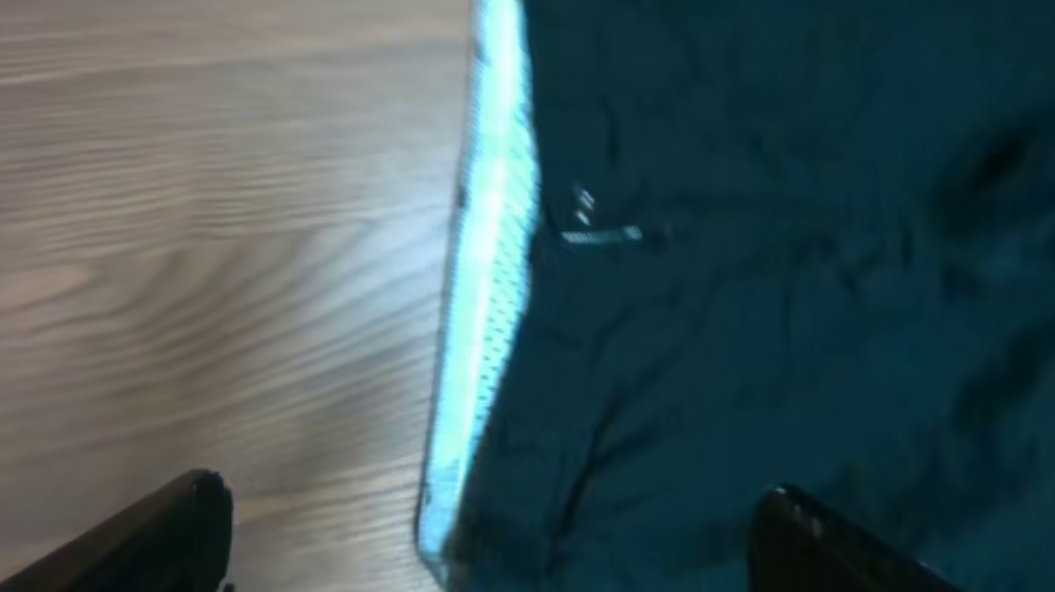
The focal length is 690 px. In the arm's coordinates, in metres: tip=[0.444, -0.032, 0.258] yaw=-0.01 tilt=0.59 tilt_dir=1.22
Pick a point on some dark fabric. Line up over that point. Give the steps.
Dark fabric: pixel (851, 81)
Where the gripper would land: (378, 378)
Error right in the image ≈ 0.279 m
Error up in the image ≈ 0.180 m
Image right, in the arm's axes = (cos(yaw), sin(yaw)) = (cos(-0.01), sin(-0.01)) = (1.000, -0.010)
Image up, in the arm's axes = (-sin(yaw), cos(yaw)) = (0.010, 1.000)
Move = error right × image right + error up × image up = 0.279 × (1.000, -0.010) + 0.180 × (0.010, 1.000) = (0.281, 0.177) m
New position = tip + move = (0.444, -0.032) + (0.281, 0.177) = (0.725, 0.145) m
Distance to move = √(0.281² + 0.177²) = 0.332 m
Lined up already (within 0.02 m)? 0.332 ≥ 0.02, so no
